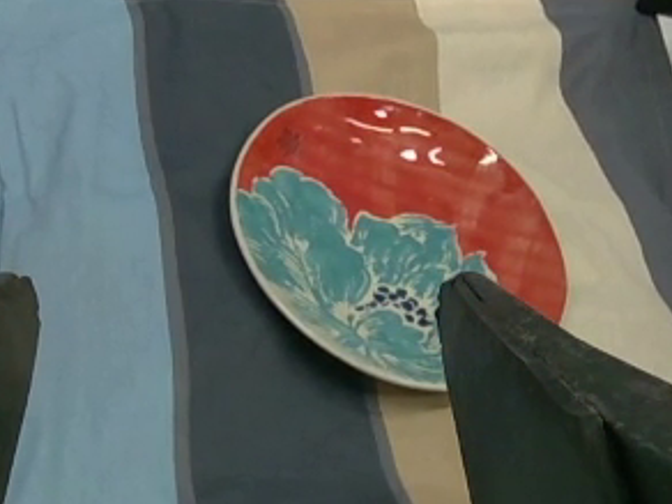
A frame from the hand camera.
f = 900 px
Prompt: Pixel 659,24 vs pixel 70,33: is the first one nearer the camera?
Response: nope

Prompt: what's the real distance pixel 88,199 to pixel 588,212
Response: 34.2 cm

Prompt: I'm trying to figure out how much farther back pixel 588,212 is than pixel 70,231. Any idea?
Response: 15.4 cm

